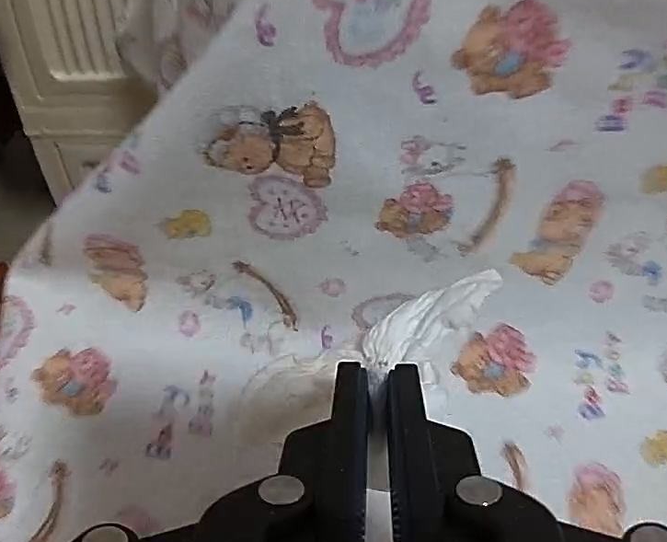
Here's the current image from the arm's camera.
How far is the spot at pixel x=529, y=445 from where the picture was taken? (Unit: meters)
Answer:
0.198m
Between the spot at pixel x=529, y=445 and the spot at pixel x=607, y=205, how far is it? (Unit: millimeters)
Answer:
94mm
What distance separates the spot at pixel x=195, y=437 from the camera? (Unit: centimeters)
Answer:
19.9cm
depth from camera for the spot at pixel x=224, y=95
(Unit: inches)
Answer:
5.5in
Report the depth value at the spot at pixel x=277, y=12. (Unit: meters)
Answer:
0.124m
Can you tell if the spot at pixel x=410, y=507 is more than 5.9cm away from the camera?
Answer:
yes
